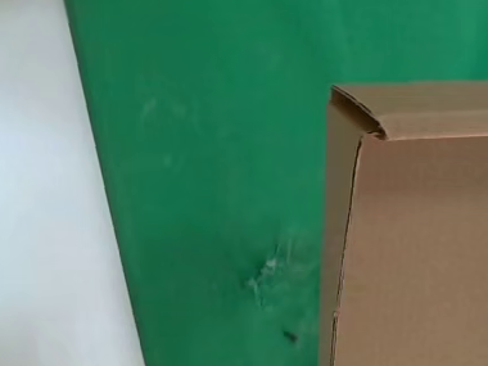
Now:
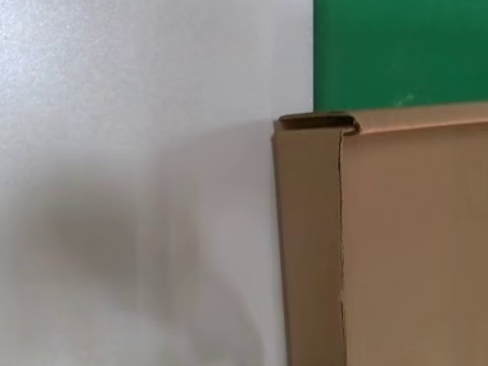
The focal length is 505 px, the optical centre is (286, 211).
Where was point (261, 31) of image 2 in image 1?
[44, 76]
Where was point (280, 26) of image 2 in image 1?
[57, 72]
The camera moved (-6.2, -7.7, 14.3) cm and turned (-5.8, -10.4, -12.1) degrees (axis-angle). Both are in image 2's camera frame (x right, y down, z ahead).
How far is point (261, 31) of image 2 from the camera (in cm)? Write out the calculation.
Same point in image 1: (44, 76)
Lens distortion: small
Without the rotation = (44, 76) rotated by (5.8, 10.4, 12.1) degrees = (179, -8)
Shift in x = 179 - 261 = -82 px
Pixels from centre = 179 - 286 = -107 px
Depth = (focal length · move right - pixels from centre · move ahead) / shift = (505 · (-6.2) - (-107) · 14.3) / (-82) = (-3131 - (-1530.1)) / (-82) = -1600.9 / (-82) = 19.5 cm
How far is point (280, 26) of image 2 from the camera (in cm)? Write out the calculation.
Same point in image 1: (57, 72)
Lens distortion: small
Without the rotation = (57, 72) rotated by (5.8, 10.4, 12.1) degrees = (191, -10)
Shift in x = 191 - 280 = -89 px
Pixels from centre = 191 - 286 = -95 px
Depth = (focal length · move right - pixels from centre · move ahead) / shift = (505 · (-6.2) - (-95) · 14.3) / (-89) = (-3131 - (-1358.5)) / (-89) = -1772.5 / (-89) = 19.9 cm
